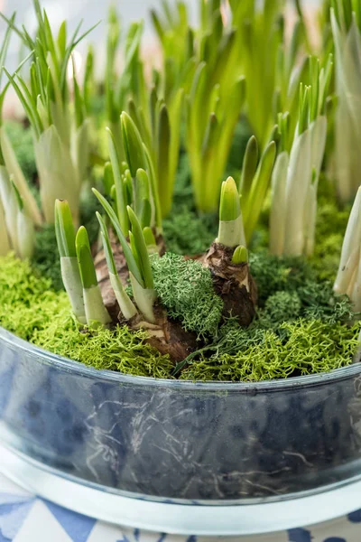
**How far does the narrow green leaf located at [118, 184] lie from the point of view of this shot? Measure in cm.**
approximately 43.3 centimetres

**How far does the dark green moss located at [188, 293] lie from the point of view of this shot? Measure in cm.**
approximately 40.7 centimetres

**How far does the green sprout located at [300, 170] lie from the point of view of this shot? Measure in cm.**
approximately 46.1 centimetres

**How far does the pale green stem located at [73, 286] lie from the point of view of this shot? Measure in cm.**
approximately 42.2 centimetres

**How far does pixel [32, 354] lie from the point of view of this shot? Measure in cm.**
approximately 40.9 centimetres

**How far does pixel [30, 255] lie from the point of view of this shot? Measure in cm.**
approximately 48.4 centimetres

